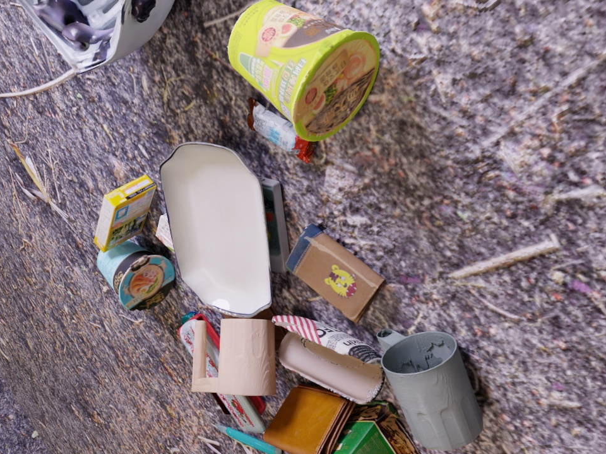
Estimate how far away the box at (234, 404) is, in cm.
93.3
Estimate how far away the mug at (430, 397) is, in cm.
66.4
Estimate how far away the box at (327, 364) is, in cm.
76.6
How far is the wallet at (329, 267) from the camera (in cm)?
71.8
